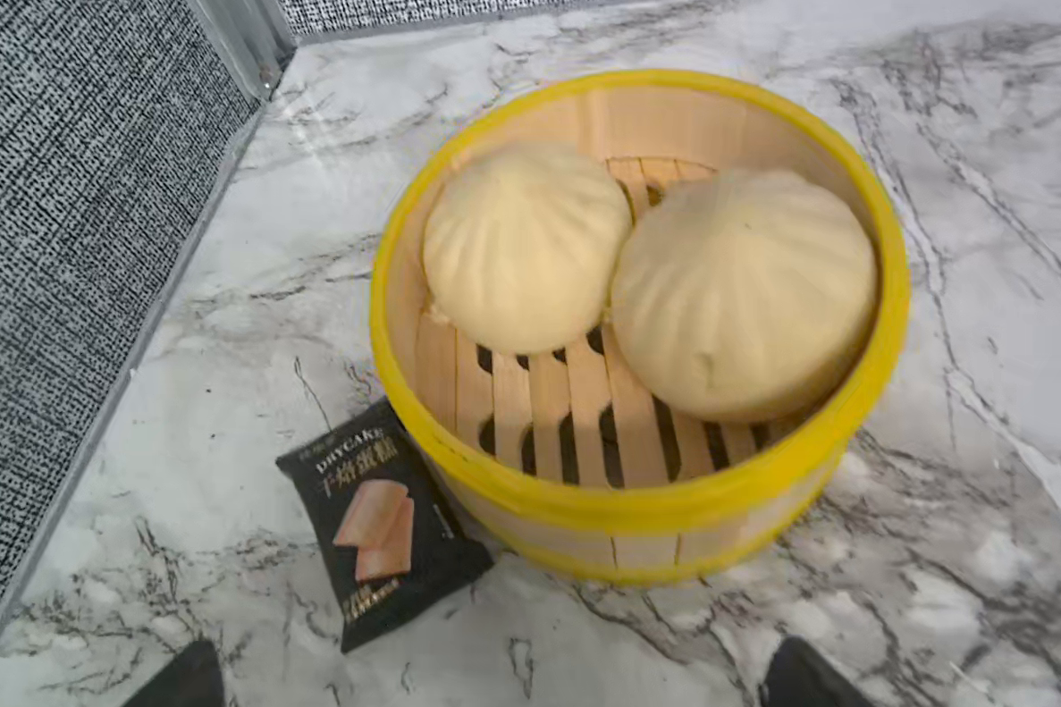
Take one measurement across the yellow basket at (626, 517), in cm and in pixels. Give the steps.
Physical size ≈ 15.7 cm
Edge pixels: (412, 181), (848, 444)
Size in the image = sqrt((848 - 412)^2 + (444 - 181)^2) = 509 px
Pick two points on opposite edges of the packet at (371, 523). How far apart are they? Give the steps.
Physical size ≈ 6.8 cm
Edge pixels: (322, 437), (421, 611)
Size in the image = sqrt((421 - 322)^2 + (611 - 437)^2) = 200 px
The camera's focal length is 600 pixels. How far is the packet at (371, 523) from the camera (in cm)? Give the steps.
Depth = focal length * physical size / size in the image = 600 * 6.8 / 200 = 20.4 cm
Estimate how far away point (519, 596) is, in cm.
20.2
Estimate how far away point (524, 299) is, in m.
0.196
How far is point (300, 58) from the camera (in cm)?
41.4
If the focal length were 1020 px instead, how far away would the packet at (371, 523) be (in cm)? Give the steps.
Depth = focal length * physical size / size in the image = 1020 * 6.8 / 200 = 34.7 cm
